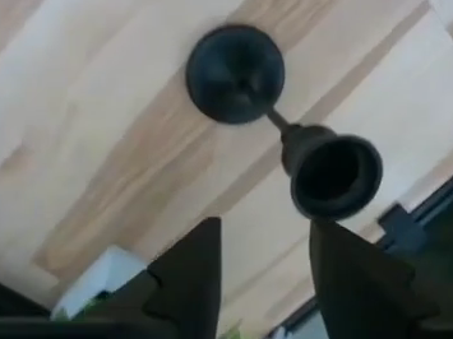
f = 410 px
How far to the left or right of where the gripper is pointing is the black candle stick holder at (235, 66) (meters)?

0.008 m to the left

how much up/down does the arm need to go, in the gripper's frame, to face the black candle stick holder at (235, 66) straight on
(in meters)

0.024 m up

